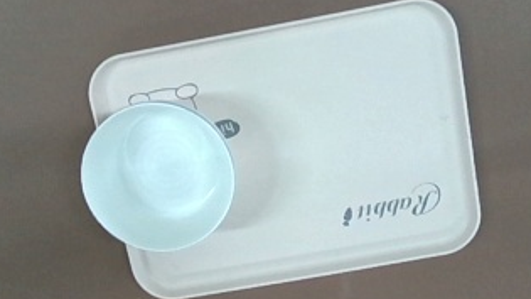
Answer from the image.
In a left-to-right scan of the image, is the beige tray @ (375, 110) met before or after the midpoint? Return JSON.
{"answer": "after"}

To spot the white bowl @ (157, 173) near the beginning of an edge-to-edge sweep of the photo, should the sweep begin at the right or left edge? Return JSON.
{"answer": "left"}

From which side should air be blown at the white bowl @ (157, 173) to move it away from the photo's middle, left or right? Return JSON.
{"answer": "right"}

